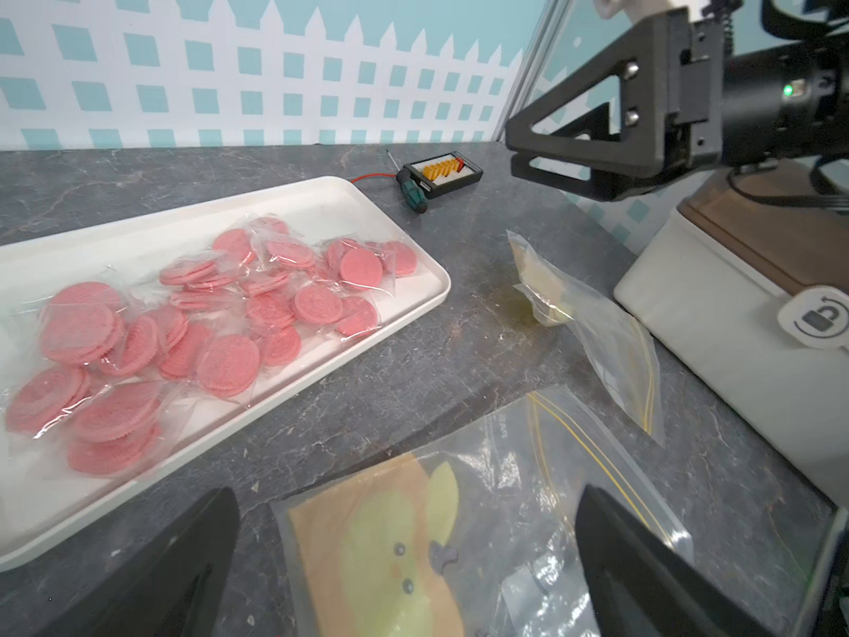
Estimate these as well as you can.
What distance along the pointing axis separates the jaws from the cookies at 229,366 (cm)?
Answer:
About 15 centimeters.
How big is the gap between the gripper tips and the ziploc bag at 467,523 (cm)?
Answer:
About 20 centimeters.
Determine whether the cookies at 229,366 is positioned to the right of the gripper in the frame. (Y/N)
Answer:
N.
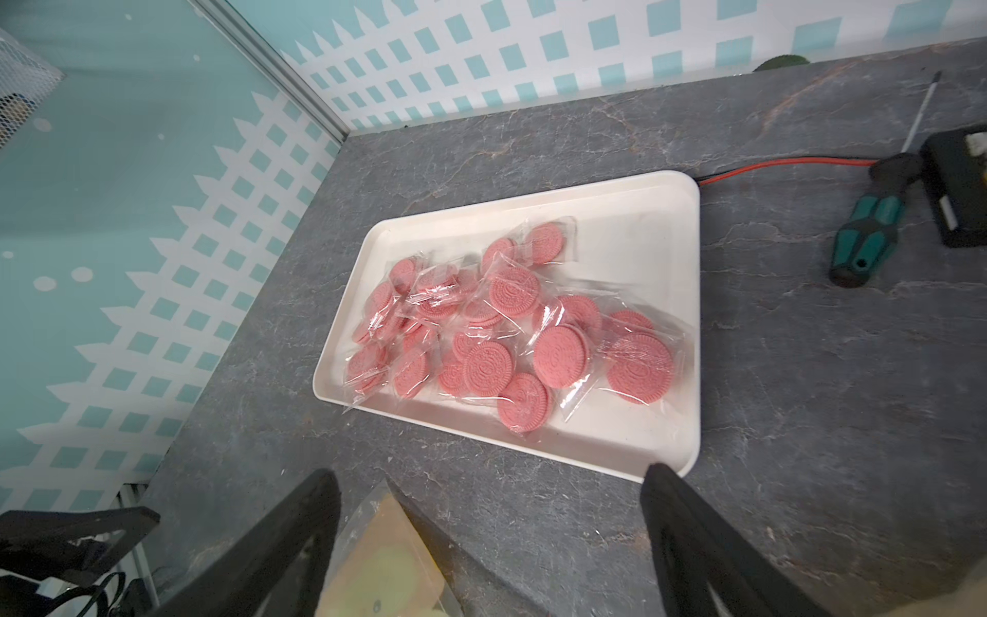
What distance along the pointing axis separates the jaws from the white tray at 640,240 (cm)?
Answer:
About 23 centimeters.
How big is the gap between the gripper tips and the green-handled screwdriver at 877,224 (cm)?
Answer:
About 28 centimeters.
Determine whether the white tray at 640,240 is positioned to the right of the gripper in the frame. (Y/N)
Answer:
Y.
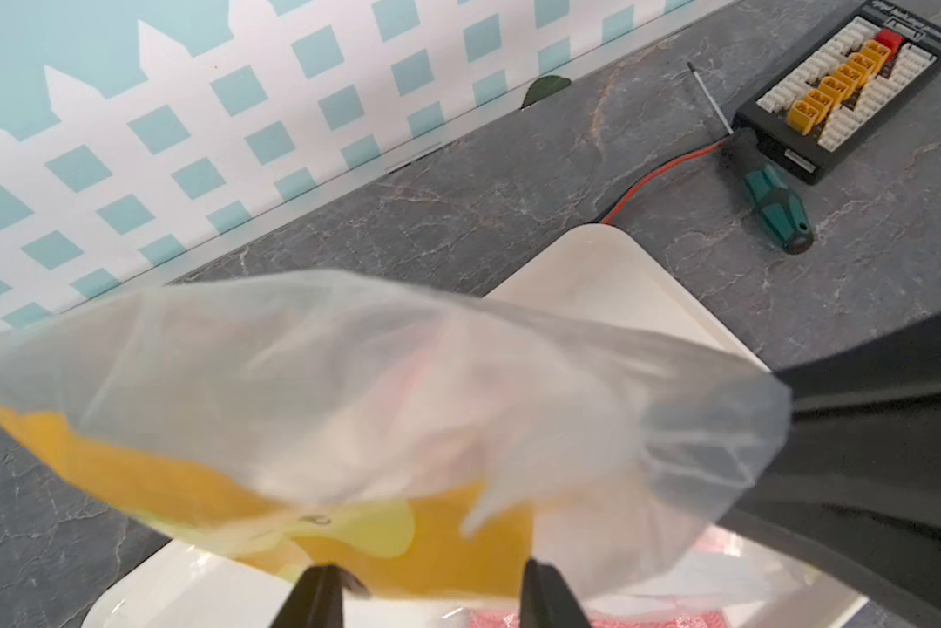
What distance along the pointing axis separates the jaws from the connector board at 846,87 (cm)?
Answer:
About 33 centimeters.
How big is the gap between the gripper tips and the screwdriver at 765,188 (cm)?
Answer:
About 36 centimeters.
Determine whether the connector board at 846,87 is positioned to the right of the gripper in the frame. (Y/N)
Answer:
Y.
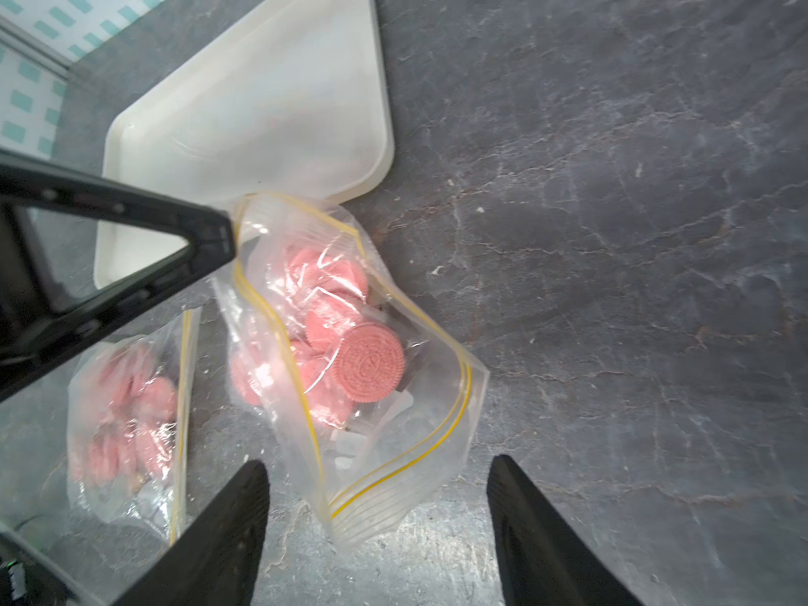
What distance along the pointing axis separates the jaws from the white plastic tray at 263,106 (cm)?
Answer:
About 33 centimeters.
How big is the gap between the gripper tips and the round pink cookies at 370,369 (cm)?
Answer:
About 8 centimeters.
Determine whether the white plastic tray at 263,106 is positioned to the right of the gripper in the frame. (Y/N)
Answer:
N.
